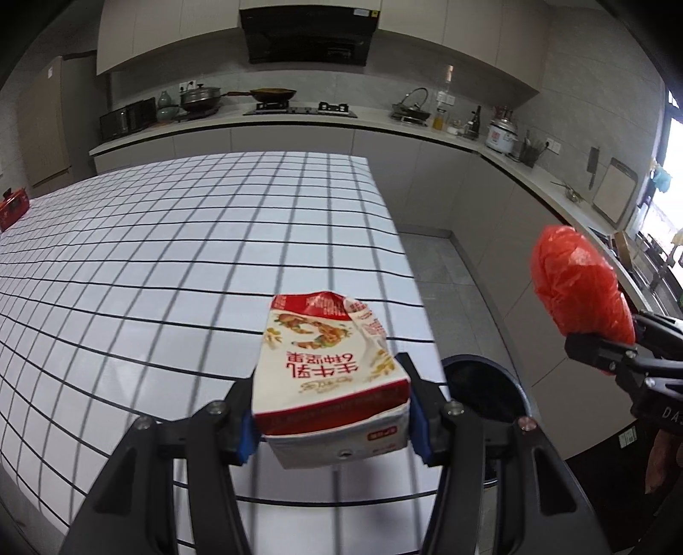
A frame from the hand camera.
What's the straight distance from pixel (510,366) over to pixel (399,113), in centimetres? Roughly is fine. Reply in plain English.
Answer:
The Euclidean distance from pixel (510,366) to pixel (399,113) measures 180 centimeters.
What is the Euclidean distance between pixel (251,227) and pixel (407,491), in centimetres? Roughly is fine. Reply in plain English.
Answer:
Between pixel (251,227) and pixel (407,491), the distance is 29 centimeters.
Along the viewing direction, how far away is pixel (407,491), in centimetres? Roughly is fine. Reply in plain English.
Answer:
Along the camera's viewing axis, pixel (407,491) is 11 centimeters out.
Please compare pixel (510,366) and pixel (251,227) and say which is nearer to the camera. Reply in plain English.
Answer:
Between pixel (510,366) and pixel (251,227), the one more in the foreground is pixel (251,227).
Find the distance between pixel (376,465) and pixel (173,368). (Unit: centimetres) Roughly is fine. Reply in plain English.
Answer:
The distance separating pixel (376,465) and pixel (173,368) is roughly 15 centimeters.
Is pixel (399,113) nearer to the camera than pixel (376,465), or the other way round? Reply in plain English.
Answer:
When pixel (376,465) and pixel (399,113) are compared by distance to the camera, the closer is pixel (376,465).
Give me the range from the camera to pixel (173,149). (Unit: centimetres) Roughly is fine. Reply in plain English.
Answer:
Relative to the camera, pixel (173,149) sits at a depth of 133 centimeters.
